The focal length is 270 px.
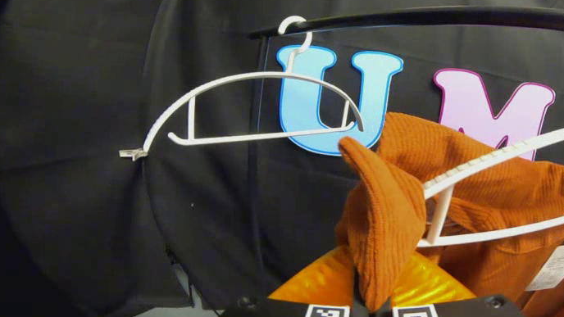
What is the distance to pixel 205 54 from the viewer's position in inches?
28.88

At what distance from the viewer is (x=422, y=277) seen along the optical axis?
0.090 meters

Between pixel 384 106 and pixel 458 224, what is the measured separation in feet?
1.635

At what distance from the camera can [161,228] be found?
970mm

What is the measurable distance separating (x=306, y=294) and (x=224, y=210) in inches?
33.93

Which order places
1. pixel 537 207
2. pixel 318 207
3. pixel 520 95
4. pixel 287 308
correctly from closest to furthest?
pixel 287 308
pixel 537 207
pixel 520 95
pixel 318 207

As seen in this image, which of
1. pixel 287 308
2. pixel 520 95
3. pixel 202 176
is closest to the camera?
pixel 287 308

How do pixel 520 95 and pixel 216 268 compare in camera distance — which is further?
pixel 216 268

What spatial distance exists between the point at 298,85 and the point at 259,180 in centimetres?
32.7

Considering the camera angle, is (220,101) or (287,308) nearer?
(287,308)

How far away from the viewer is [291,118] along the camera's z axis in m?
0.703

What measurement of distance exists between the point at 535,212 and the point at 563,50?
68.5 cm

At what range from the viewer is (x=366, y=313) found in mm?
77

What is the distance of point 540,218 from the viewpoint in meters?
0.121

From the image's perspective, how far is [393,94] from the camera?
1.870 feet

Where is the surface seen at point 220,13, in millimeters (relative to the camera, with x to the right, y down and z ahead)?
(-225, -474, 678)

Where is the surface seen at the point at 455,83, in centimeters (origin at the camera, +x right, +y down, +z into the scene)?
(39.9, -19.6, 48.8)

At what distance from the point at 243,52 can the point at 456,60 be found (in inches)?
22.66

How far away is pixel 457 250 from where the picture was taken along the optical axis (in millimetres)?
161

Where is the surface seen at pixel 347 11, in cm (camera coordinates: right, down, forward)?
(14.6, -42.6, 56.0)

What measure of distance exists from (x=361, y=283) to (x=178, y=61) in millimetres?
877

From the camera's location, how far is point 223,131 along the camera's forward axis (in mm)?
789
